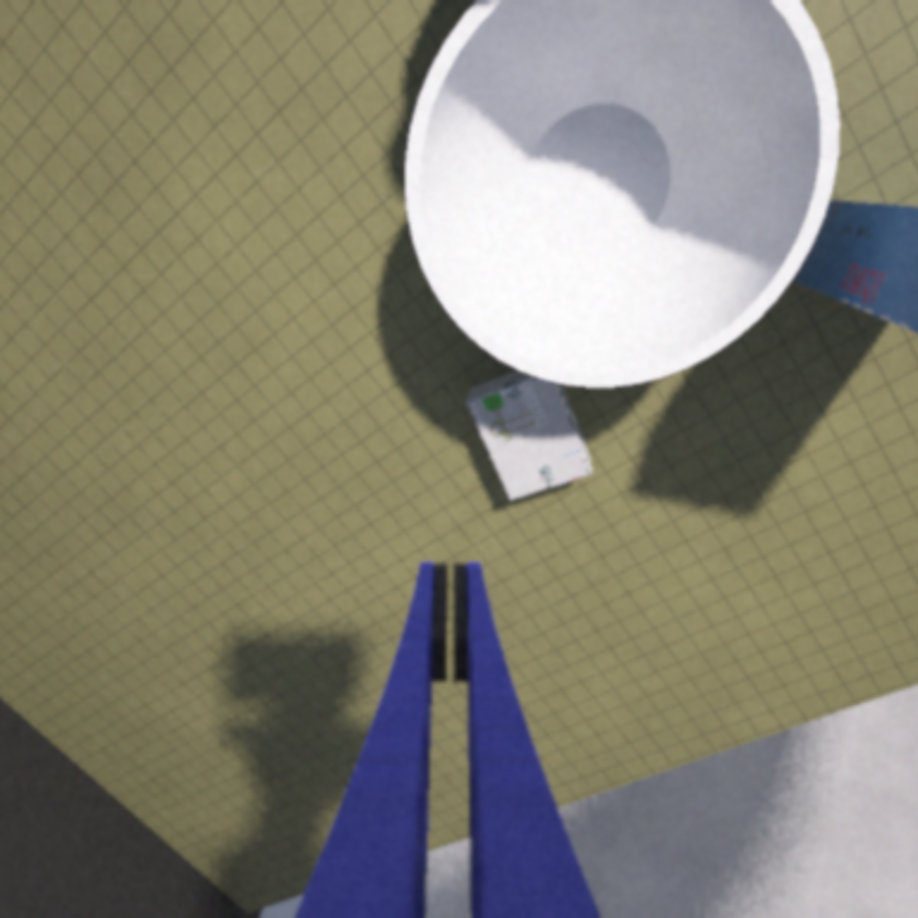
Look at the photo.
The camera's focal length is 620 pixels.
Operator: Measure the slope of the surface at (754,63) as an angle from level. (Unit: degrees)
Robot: 71 deg
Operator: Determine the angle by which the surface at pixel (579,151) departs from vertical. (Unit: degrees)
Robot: 90 deg
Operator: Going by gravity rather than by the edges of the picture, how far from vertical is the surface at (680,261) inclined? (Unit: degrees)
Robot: 36 deg
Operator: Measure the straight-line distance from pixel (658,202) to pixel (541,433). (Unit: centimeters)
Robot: 11 cm
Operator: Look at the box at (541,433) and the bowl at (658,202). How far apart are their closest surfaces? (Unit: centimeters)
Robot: 2 cm
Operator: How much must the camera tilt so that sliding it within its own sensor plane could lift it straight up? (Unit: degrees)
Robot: 64 deg
